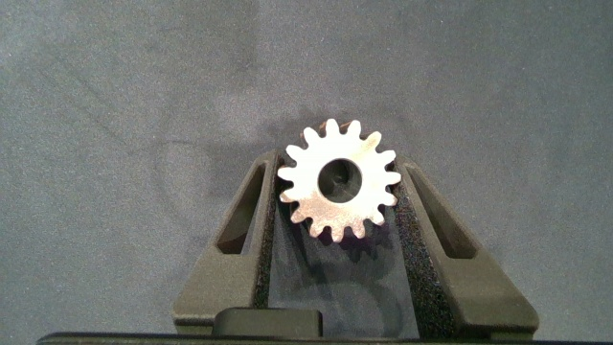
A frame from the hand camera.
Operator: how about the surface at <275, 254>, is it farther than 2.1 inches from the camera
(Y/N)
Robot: Y.
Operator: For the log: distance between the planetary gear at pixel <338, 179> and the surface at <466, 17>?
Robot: 3.5 inches.
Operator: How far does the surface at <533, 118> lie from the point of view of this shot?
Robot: 5.5 inches.
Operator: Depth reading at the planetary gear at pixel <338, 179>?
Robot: 4.8 inches.
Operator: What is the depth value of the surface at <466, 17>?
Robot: 5.2 inches.
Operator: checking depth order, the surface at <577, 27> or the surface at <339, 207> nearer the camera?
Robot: The surface at <339, 207>.
